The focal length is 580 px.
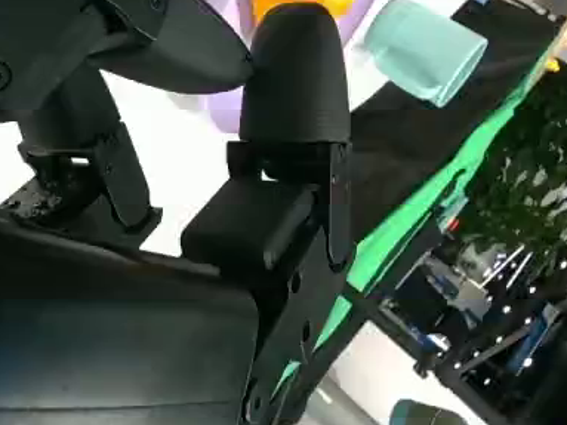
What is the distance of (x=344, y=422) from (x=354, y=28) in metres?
1.441

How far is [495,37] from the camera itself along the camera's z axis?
3.709ft

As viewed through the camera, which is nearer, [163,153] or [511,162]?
[163,153]

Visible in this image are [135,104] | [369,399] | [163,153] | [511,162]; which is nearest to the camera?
[135,104]

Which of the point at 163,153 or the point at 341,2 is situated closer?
the point at 341,2

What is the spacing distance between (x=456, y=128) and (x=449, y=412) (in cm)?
74.2

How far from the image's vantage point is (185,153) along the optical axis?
0.408 m

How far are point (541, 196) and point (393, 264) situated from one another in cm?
354.7

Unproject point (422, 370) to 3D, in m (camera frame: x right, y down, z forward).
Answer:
(0.203, 0.230, 0.875)

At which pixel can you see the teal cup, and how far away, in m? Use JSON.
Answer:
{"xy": [425, 46], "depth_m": 0.527}

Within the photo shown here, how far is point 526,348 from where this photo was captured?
5.755 metres

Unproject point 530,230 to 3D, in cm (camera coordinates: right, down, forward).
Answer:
(191.6, 13.2, 456.5)

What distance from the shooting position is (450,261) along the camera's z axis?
488.6 cm

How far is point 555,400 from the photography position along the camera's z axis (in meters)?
5.628

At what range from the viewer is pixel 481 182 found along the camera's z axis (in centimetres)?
450.6

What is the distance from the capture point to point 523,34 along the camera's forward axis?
1.127 m

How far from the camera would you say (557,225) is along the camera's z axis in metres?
4.532

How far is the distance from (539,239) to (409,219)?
3.915 meters
